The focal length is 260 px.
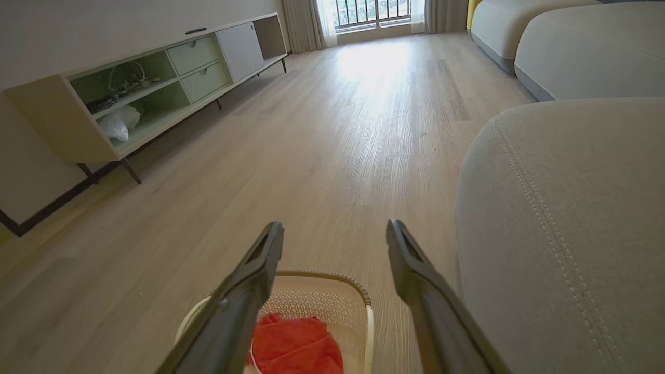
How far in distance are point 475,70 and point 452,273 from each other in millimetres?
1560

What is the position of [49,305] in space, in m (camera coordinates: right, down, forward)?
(-0.820, 0.345, 0.706)

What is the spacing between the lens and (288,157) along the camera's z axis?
1.14 meters

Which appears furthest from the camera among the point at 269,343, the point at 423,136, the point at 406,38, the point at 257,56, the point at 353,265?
the point at 406,38

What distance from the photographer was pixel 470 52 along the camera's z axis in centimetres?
199.5

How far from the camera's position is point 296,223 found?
785mm

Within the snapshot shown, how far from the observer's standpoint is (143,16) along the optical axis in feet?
4.88

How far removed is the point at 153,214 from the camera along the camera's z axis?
977 millimetres

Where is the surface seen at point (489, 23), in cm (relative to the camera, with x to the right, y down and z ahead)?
(106.3, -109.9, 169.0)

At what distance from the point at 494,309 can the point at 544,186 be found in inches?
6.09

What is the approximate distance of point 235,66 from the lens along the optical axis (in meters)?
1.74

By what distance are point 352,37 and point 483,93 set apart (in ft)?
7.89

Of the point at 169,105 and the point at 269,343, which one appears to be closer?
the point at 269,343

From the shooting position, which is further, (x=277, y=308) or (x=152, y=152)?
(x=152, y=152)

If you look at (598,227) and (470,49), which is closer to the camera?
(598,227)

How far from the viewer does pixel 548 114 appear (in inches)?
14.23

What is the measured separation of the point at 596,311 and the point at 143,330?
80.1 centimetres

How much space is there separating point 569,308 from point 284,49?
8.719 ft

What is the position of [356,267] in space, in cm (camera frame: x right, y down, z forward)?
(6.1, 19.5, 62.6)

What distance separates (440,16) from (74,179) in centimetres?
354.2

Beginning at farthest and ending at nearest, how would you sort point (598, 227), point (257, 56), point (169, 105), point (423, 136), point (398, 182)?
1. point (257, 56)
2. point (169, 105)
3. point (423, 136)
4. point (398, 182)
5. point (598, 227)

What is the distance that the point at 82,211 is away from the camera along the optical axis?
1099 mm

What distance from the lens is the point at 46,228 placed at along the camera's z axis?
1.05m
